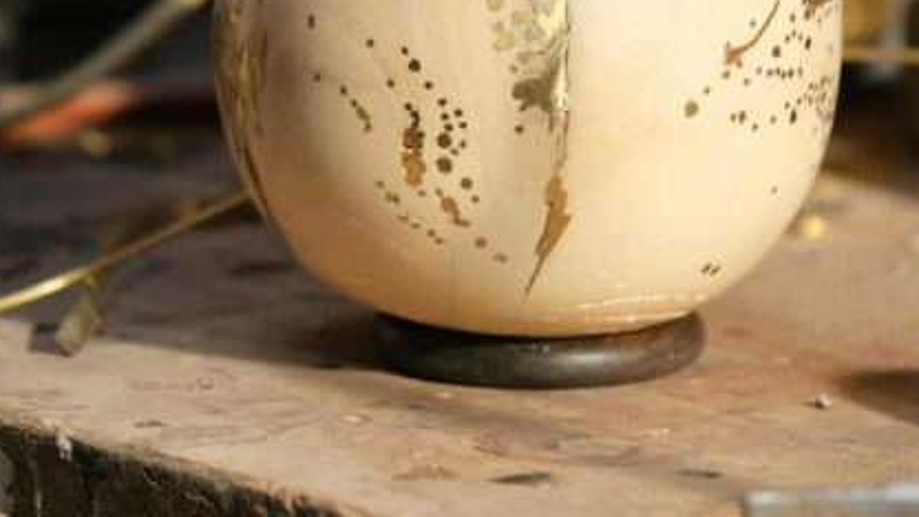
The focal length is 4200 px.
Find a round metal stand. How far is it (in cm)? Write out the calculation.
Position in the image: (540, 354)
Opposite edges: (383, 354), (701, 352)
Span in the image = √((701 - 383)² + (354 - 352)²) = 318 px
True span ≈ 5.7 cm
Distance = focal length × true span / span in the image = 4200 × 5.7 / 318 = 75.3 cm
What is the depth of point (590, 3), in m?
0.72
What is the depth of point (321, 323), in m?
0.80
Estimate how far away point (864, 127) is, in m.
0.96
